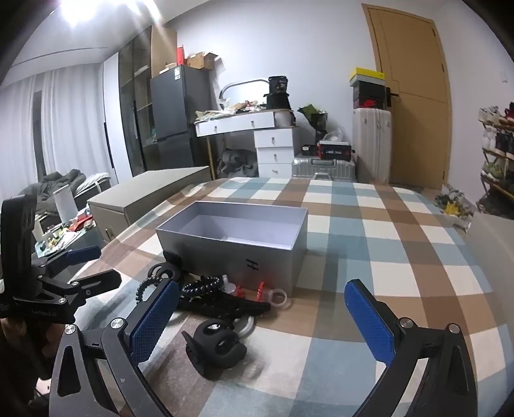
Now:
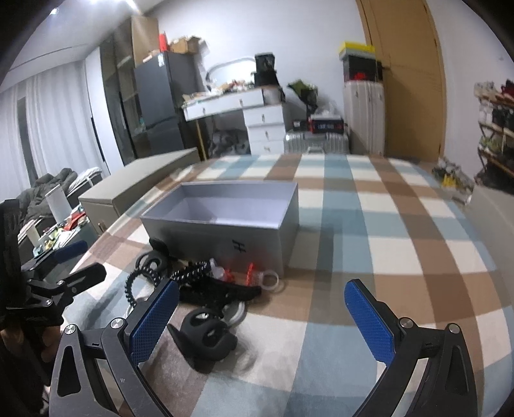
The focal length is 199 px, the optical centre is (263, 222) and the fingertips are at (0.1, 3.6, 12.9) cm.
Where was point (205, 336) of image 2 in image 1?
[217, 345]
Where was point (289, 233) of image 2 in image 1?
[298, 255]
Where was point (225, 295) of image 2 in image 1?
[236, 309]
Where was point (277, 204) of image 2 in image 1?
[288, 227]
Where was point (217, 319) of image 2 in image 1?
[229, 330]
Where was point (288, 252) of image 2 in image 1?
[296, 273]
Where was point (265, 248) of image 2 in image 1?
[276, 267]
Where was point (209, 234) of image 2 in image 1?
[223, 250]
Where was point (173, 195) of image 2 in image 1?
[188, 211]
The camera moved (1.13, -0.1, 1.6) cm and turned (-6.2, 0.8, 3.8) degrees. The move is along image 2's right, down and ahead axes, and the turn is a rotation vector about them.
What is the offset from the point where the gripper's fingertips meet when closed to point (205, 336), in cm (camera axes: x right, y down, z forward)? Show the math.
Same point in image 1: (217, 345)
Lens distortion: too large to triangulate
Depth ≈ 12.4 cm
Right of the camera ≈ -4.2 cm
Down from the camera ≈ 8.3 cm
From the fingertips = (right, down, depth) − fingertips = (-4.2, 8.3, 12.4) − (0.1, 3.6, 12.9) = (-4.3, 4.7, -0.5) cm
Between the fingers? no
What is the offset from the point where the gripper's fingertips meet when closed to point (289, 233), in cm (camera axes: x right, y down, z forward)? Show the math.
Same point in image 1: (298, 255)
Lens distortion: small
With the camera's turn undone = (298, 255) rotated by (6.2, -0.8, -3.8) degrees = (296, 231)
Shift in x = 296 − 289 = 7 px, too small to triangulate
Depth ≈ 20.8 cm
Right of the camera = (x − centre x) × depth ÷ focal length = (289 − 263) × 20.8 ÷ 199 = 2.7 cm
Down from the camera = (y − centre y) × depth ÷ focal length = (233 − 222) × 20.8 ÷ 199 = 1.1 cm
From the fingertips = (right, down, depth) − fingertips = (2.7, 1.1, 20.8) − (0.1, 3.6, 12.9) = (2.6, -2.5, 7.9) cm
Between the fingers? no
